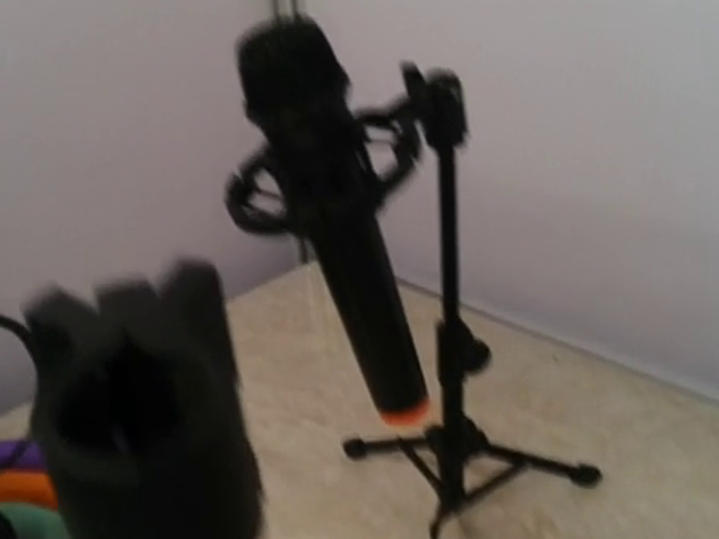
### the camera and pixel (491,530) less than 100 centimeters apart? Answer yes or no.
yes

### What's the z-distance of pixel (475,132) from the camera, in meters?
Its depth is about 0.769 meters.

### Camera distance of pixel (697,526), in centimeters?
Its depth is about 52.8 centimeters.

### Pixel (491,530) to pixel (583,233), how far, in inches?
Just about 11.7 inches.

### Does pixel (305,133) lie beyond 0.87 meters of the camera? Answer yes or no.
no

